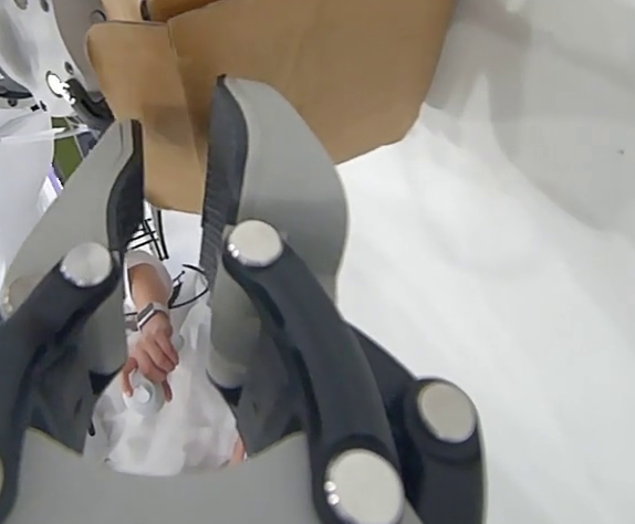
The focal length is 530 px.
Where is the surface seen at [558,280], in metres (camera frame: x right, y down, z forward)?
(0.070, 0.004, 0.180)

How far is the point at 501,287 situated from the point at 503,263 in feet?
0.04

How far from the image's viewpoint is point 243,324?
0.292ft

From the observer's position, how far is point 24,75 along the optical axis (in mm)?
189

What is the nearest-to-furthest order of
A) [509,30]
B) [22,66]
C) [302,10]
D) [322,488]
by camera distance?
[322,488] → [302,10] → [509,30] → [22,66]

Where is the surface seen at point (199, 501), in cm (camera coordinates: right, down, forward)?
(-1.3, 2.6, 6.4)

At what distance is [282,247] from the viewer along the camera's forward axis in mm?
87

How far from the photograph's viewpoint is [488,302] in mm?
223

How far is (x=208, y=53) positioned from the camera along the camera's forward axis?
0.11 meters

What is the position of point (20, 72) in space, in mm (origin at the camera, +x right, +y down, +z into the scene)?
(-121, -74, 187)

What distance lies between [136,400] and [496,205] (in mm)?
844

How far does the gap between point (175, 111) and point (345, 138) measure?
2.44 inches

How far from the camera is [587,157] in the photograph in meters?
0.14

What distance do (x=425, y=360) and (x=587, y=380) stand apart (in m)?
0.12

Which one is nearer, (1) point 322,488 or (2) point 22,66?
(1) point 322,488

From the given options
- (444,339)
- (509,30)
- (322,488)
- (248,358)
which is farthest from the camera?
(444,339)

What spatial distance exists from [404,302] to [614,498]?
113mm

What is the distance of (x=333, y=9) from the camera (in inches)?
4.67

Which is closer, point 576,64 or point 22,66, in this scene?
point 576,64

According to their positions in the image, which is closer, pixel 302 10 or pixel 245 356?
pixel 245 356

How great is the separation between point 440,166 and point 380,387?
0.433ft

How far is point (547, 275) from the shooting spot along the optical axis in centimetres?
18.4

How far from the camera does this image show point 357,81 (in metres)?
0.15
